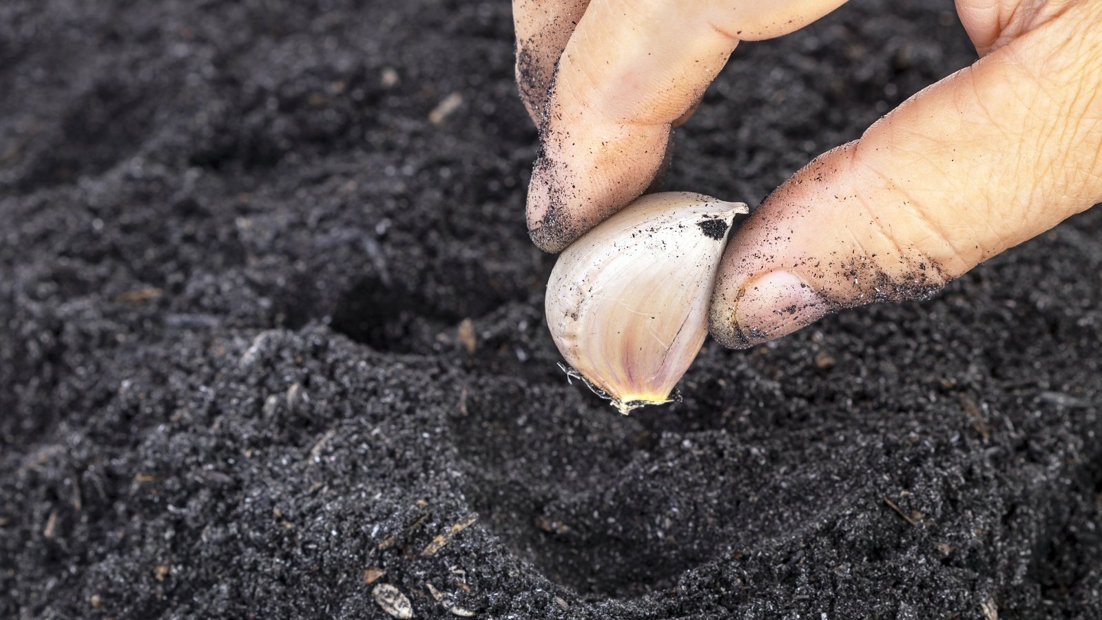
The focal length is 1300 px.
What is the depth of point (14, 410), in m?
0.223
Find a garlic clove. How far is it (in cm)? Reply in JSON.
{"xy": [639, 293], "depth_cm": 17.1}
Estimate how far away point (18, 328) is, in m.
0.226
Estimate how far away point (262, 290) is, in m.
0.223
